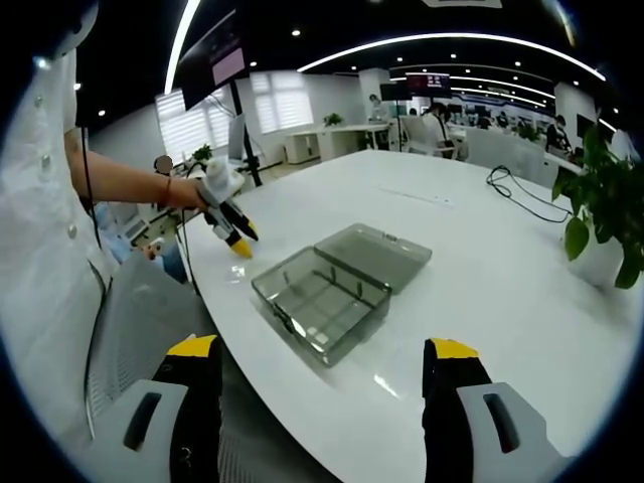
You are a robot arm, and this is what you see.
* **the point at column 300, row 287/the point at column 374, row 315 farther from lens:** point at column 300, row 287
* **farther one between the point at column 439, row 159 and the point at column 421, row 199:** point at column 439, row 159
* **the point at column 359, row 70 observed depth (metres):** 4.510
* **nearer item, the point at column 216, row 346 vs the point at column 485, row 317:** point at column 216, row 346
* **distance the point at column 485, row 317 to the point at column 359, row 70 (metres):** 6.741
